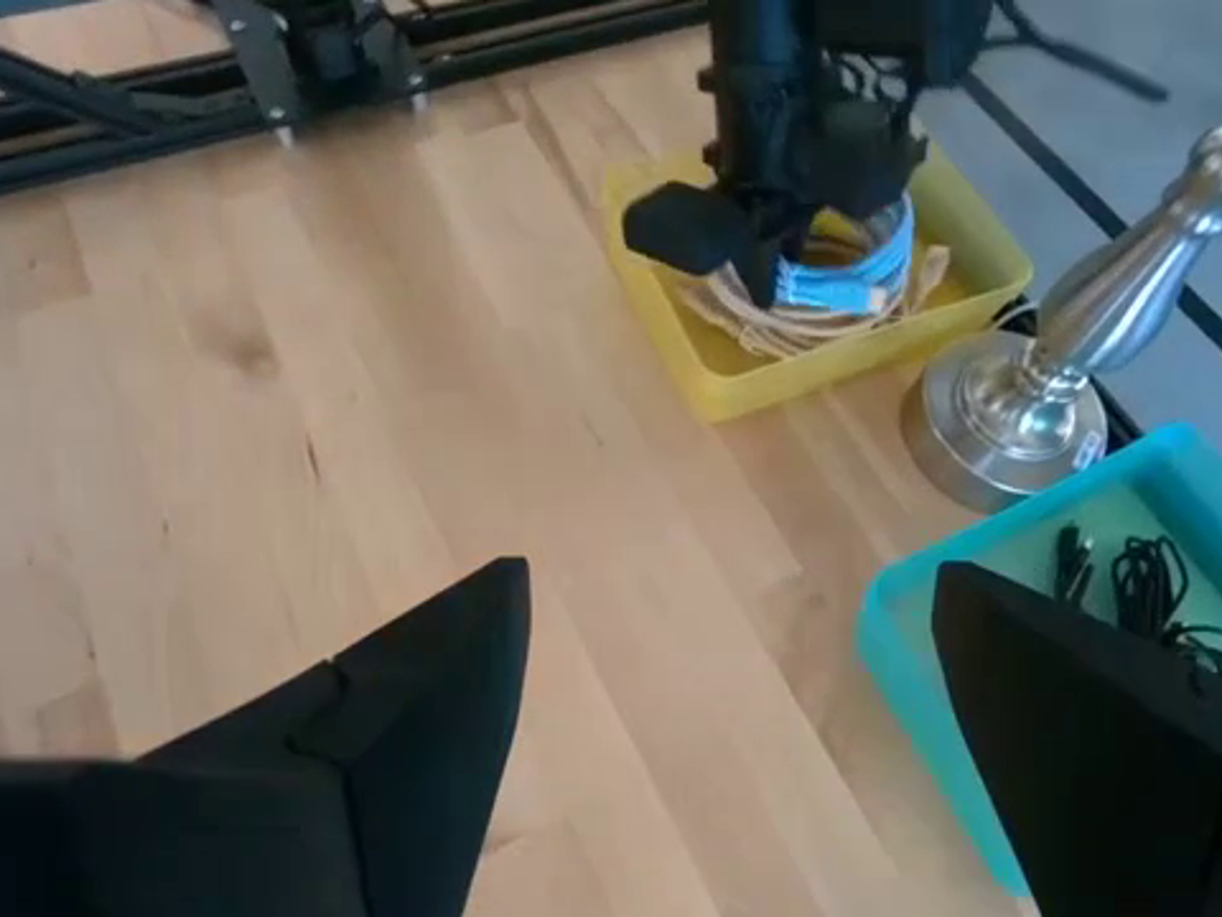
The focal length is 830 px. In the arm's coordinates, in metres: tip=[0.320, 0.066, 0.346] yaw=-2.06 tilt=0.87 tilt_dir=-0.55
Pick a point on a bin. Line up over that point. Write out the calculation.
Bin: pixel (693, 370)
Going straight down, the gripper lands at: (625, 833)
Gap right in the picture ≈ 0.033 m
Gap up in the picture ≈ 0.267 m
Picture right, in the arm's axes = (cos(yaw), sin(yaw)) = (cos(-2.06), sin(-2.06)) = (-0.470, -0.883)
Picture up, in the arm's axes = (-sin(yaw), cos(yaw)) = (0.883, -0.470)
Move = gap right * picture right + gap up * picture up = 0.033 * (-0.470, -0.883) + 0.267 * (0.883, -0.470) = (0.220, -0.155) m
New position = tip + move = (0.320, 0.066) + (0.220, -0.155) = (0.540, -0.089) m
Distance to move = sqrt(0.220^2 + (-0.155)^2) = 0.269 m
Lined up before moving (within 0.02 m)? 0.269 >= 0.02, so no
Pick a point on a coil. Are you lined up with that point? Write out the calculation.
Coil: pixel (851, 273)
Going straight down, the gripper lands at: (625, 833)
Gap right in the picture ≈ 0.127 m
Gap up in the picture ≈ 0.315 m
Picture right, in the arm's axes = (cos(yaw), sin(yaw)) = (cos(-2.06), sin(-2.06)) = (-0.470, -0.883)
Picture up, in the arm's axes = (-sin(yaw), cos(yaw)) = (0.883, -0.470)
Move = gap right * picture right + gap up * picture up = 0.127 * (-0.470, -0.883) + 0.315 * (0.883, -0.470) = (0.218, -0.260) m
New position = tip + move = (0.320, 0.066) + (0.218, -0.260) = (0.538, -0.194) m
Distance to move = sqrt(0.218^2 + (-0.260)^2) = 0.339 m
Lined up (within 0.02 m)? 0.339 >= 0.02, so no
